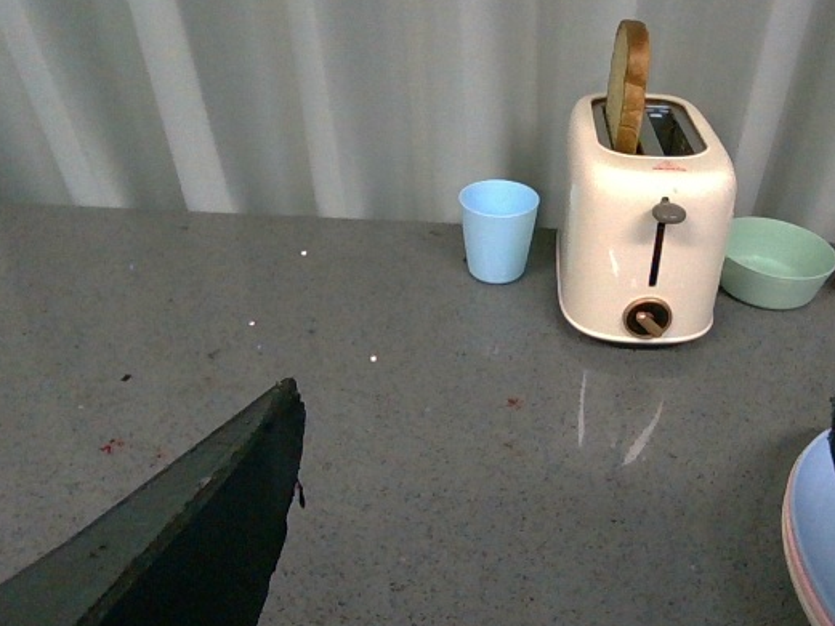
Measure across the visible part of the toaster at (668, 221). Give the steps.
Real size ≈ 12.8 cm
Endpoints: (566, 211), (728, 228)
Apparent size = sqrt((728 - 566)^2 + (228 - 211)^2) = 163 px
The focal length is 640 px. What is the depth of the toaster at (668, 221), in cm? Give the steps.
Distance = focal length * real size / apparent size = 640 * 12.8 / 163 = 50.3 cm
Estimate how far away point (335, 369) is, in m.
0.526
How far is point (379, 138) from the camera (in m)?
0.714
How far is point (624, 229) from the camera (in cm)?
49.3
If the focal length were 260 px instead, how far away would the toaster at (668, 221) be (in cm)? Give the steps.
Distance = focal length * real size / apparent size = 260 * 12.8 / 163 = 20.4 cm
